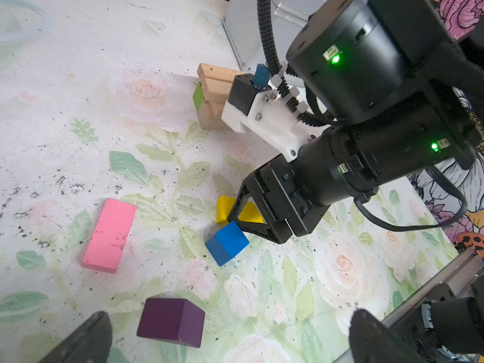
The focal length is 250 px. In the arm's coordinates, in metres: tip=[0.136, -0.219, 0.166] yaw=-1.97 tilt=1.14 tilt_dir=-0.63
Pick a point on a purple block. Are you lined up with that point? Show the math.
Purple block: pixel (171, 322)
Spot straight below the gripper: (147, 354)
Gap right in the image ≈ 0.010 m
Gap up in the image ≈ 0.020 m
Image right, in the arm's axes = (cos(yaw), sin(yaw)) = (cos(-1.97), sin(-1.97)) = (-0.389, -0.921)
Image up, in the arm's axes = (-sin(yaw), cos(yaw)) = (0.921, -0.389)
Move = gap right × image right + gap up × image up = 0.010 × (-0.389, -0.921) + 0.020 × (0.921, -0.389) = (0.015, -0.017) m
Goal = tip + move = (0.136, -0.219) + (0.015, -0.017) = (0.151, -0.236) m
Length of the move = √(0.015² + (-0.017)²) = 0.023 m
Lined up (within 0.02 m)? 0.023 ≥ 0.02, so no
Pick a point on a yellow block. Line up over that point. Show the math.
Yellow block: pixel (222, 210)
Spot straight below the gripper: (147, 354)
Gap right in the image ≈ 0.059 m
Gap up in the image ≈ 0.136 m
Image right, in the arm's axes = (cos(yaw), sin(yaw)) = (cos(-1.97), sin(-1.97)) = (-0.389, -0.921)
Image up, in the arm's axes = (-sin(yaw), cos(yaw)) = (0.921, -0.389)
Move = gap right × image right + gap up × image up = 0.059 × (-0.389, -0.921) + 0.136 × (0.921, -0.389) = (0.102, -0.107) m
Goal = tip + move = (0.136, -0.219) + (0.102, -0.107) = (0.238, -0.326) m
Length of the move = √(0.102² + (-0.107)²) = 0.148 m
Already lined up (within 0.02 m)? 0.148 ≥ 0.02, so no
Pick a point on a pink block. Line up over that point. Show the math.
Pink block: pixel (105, 249)
Spot straight below the gripper: (147, 354)
Gap right in the image ≈ -0.053 m
Gap up in the image ≈ 0.072 m
Image right, in the arm's axes = (cos(yaw), sin(yaw)) = (cos(-1.97), sin(-1.97)) = (-0.389, -0.921)
Image up, in the arm's axes = (-sin(yaw), cos(yaw)) = (0.921, -0.389)
Move = gap right × image right + gap up × image up = -0.053 × (-0.389, -0.921) + 0.072 × (0.921, -0.389) = (0.087, 0.021) m
Goal = tip + move = (0.136, -0.219) + (0.087, 0.021) = (0.223, -0.198) m
Length of the move = √(0.087² + 0.021²) = 0.089 m
Already lined up (within 0.02 m)? 0.089 ≥ 0.02, so no
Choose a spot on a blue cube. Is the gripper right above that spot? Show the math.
Blue cube: pixel (227, 243)
Spot straight below the gripper: (147, 354)
Gap right in the image ≈ 0.058 m
Gap up in the image ≈ 0.091 m
Image right, in the arm's axes = (cos(yaw), sin(yaw)) = (cos(-1.97), sin(-1.97)) = (-0.389, -0.921)
Image up, in the arm's axes = (-sin(yaw), cos(yaw)) = (0.921, -0.389)
Move = gap right × image right + gap up × image up = 0.058 × (-0.389, -0.921) + 0.091 × (0.921, -0.389) = (0.061, -0.089) m
Goal = tip + move = (0.136, -0.219) + (0.061, -0.089) = (0.197, -0.308) m
Length of the move = √(0.061² + (-0.089)²) = 0.108 m
Lined up (within 0.02 m)? 0.108 ≥ 0.02, so no
